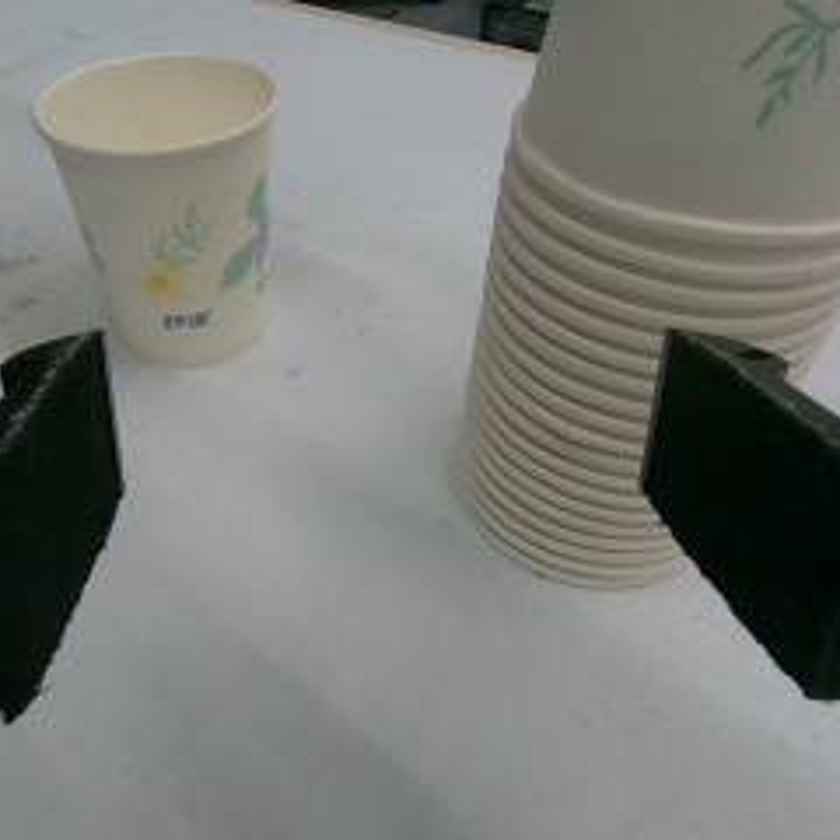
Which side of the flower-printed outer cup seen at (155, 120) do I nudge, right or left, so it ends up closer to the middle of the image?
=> left
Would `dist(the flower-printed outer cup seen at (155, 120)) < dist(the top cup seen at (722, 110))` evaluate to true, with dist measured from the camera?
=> no
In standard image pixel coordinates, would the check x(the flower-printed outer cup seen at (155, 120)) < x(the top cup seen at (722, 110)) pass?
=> yes
